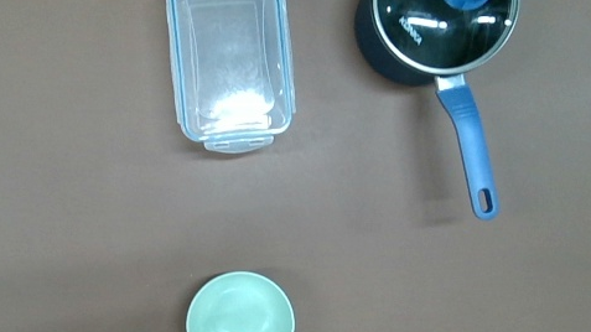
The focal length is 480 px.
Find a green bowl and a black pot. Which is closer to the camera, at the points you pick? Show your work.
Green bowl: at (240, 326), depth ~ 64.1 cm
Black pot: at (439, 5), depth ~ 57.0 cm
Compare the depths: 57.0 < 64.1
Answer: black pot
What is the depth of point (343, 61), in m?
0.634
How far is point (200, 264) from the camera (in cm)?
64.3
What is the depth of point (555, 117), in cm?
64.7
